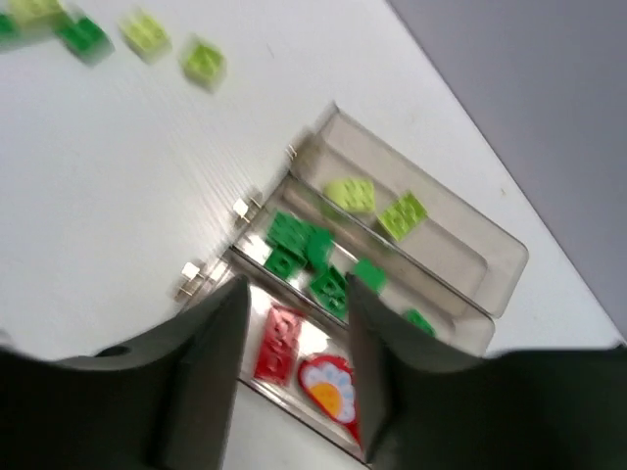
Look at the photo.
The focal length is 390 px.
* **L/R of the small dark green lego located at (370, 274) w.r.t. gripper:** Right.
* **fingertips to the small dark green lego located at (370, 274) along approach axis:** 11.3 cm.
